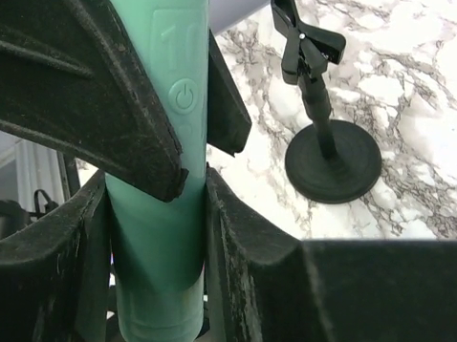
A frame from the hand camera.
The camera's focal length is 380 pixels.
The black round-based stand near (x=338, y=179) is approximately 11 cm in width.
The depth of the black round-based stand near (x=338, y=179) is 43 cm.
